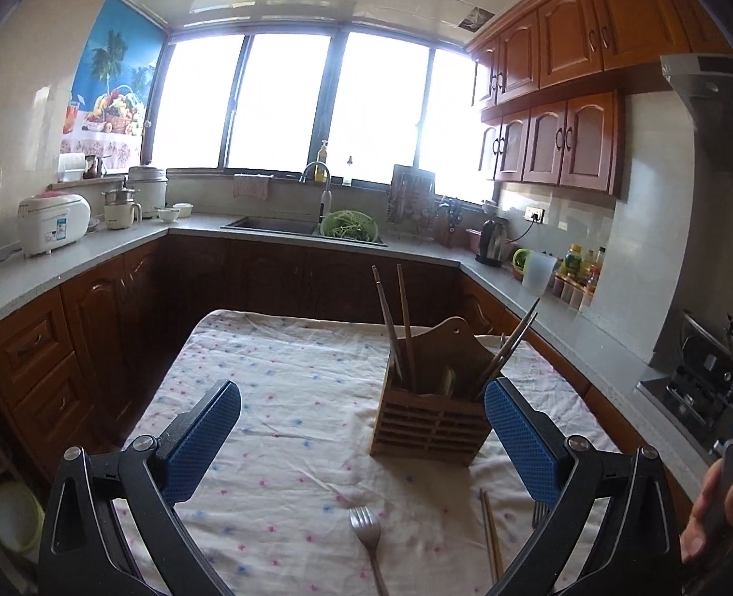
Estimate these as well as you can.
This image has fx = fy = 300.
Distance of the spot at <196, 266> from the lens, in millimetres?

The depth is 1259 millimetres.

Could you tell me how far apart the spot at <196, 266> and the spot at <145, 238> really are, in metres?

0.310 metres or so.

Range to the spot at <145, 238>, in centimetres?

The camera is 99.2 centimetres from the spot at <145, 238>.

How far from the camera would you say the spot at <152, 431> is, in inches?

11.4 inches from the camera.

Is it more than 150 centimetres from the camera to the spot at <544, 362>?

No.

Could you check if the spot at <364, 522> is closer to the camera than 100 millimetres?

No.

